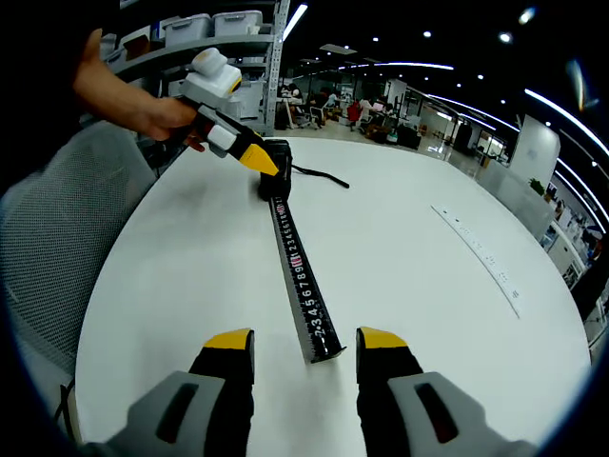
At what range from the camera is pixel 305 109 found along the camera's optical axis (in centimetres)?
408.6

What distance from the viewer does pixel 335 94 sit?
4.599m

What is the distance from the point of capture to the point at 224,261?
0.687ft

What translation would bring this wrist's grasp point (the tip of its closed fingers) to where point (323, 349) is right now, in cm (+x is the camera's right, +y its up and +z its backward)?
(0.8, -2.4, -1.1)

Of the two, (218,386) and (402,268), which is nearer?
(218,386)

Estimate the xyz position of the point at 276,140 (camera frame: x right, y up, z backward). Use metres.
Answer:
(-0.050, 0.161, -0.305)

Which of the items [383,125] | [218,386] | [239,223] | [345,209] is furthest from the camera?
[383,125]

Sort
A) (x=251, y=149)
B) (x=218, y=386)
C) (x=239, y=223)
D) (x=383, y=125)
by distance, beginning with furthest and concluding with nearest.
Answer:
(x=383, y=125) → (x=239, y=223) → (x=251, y=149) → (x=218, y=386)

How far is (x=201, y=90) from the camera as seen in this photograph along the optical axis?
17.3 cm

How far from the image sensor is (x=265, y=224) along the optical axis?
26.6cm

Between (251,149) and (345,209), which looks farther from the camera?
(345,209)

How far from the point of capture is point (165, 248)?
20.9 cm

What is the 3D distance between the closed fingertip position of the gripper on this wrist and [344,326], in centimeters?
5.6

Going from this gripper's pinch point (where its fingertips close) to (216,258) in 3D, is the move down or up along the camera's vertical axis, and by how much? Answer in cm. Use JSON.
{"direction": "up", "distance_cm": 3.8}

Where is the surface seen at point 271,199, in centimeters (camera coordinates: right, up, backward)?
(-5.3, 5.7, -29.8)

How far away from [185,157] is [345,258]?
49.8cm

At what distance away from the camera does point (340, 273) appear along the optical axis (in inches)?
8.49

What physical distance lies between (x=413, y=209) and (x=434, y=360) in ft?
0.936

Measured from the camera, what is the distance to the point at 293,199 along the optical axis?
0.321 metres

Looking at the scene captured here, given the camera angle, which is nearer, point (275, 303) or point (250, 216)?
point (275, 303)

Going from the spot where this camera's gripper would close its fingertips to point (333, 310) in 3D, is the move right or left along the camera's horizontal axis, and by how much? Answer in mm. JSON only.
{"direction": "right", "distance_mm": 21}

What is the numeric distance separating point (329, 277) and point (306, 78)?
20.739 feet

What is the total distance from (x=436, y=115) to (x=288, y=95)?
4252mm

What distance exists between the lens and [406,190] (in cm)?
41.7

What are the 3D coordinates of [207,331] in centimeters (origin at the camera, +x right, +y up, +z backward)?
(-8.6, -8.2, -14.6)

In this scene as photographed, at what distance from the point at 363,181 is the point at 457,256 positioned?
24.8 centimetres

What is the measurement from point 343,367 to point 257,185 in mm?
312
